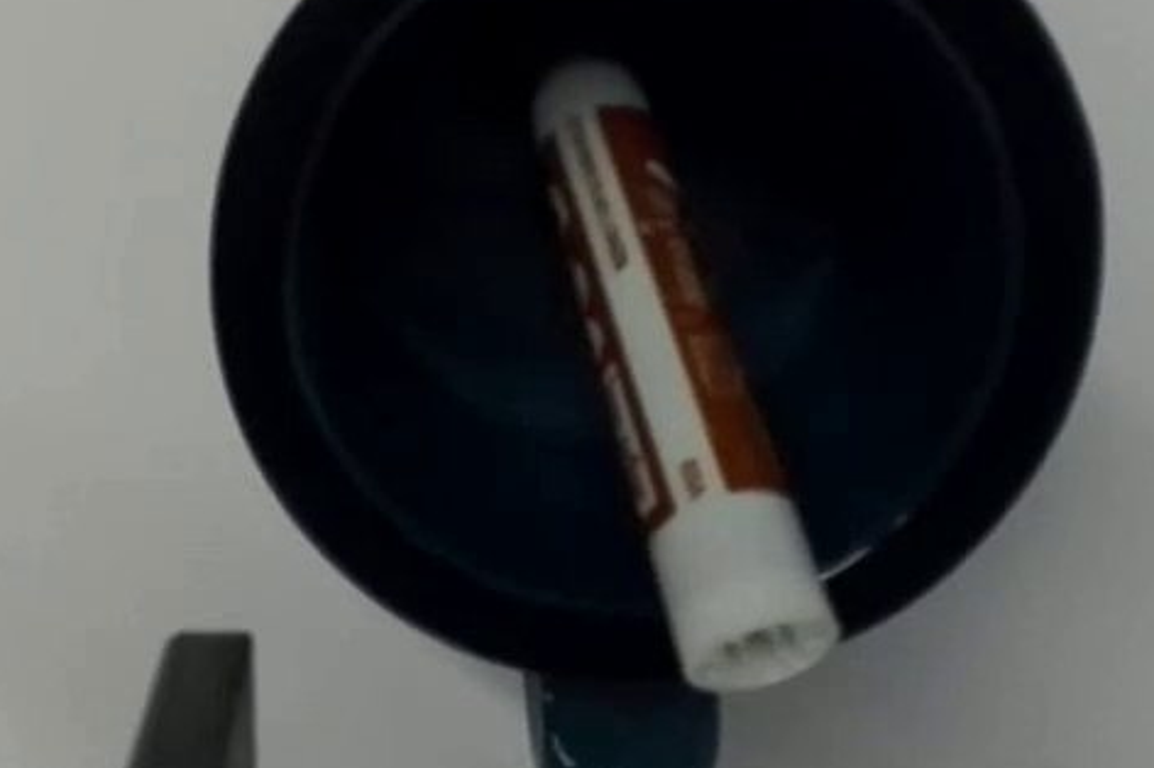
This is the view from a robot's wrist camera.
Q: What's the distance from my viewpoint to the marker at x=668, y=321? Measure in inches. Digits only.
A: 8
